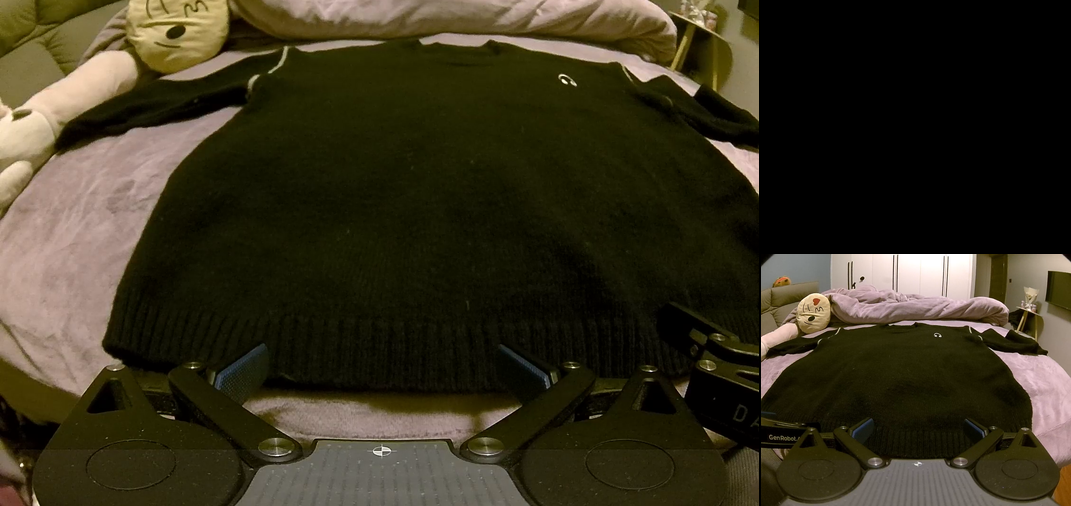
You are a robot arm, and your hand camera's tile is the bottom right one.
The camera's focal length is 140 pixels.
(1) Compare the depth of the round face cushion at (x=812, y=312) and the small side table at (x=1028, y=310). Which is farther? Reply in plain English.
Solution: Comparing how far the round face cushion at (x=812, y=312) and the small side table at (x=1028, y=310) are from the camera, the farther is the small side table.
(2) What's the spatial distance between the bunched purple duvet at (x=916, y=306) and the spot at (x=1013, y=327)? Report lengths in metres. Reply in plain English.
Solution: A string stretched from the bunched purple duvet at (x=916, y=306) to the spot at (x=1013, y=327) would measure 2.05 m.
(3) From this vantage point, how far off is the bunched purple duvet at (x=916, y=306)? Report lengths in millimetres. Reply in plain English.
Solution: The bunched purple duvet at (x=916, y=306) appears at a camera distance of 729 mm.
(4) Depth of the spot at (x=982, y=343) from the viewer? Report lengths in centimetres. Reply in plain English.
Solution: The spot at (x=982, y=343) has a depth from the camera of 38 cm.
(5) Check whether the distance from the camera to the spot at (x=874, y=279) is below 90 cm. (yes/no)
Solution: No
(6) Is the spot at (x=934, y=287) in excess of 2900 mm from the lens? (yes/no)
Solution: No
